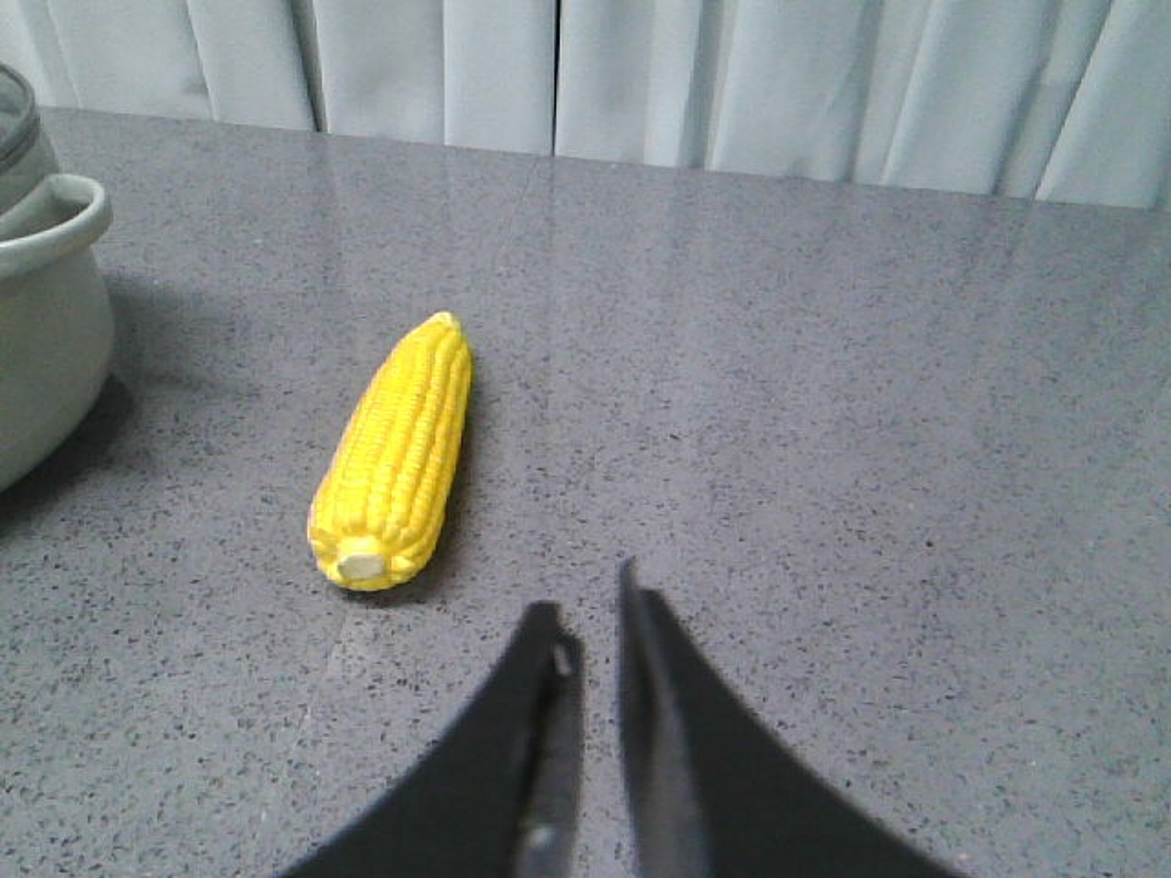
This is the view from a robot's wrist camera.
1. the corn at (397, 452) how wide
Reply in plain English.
Around 2 inches across.
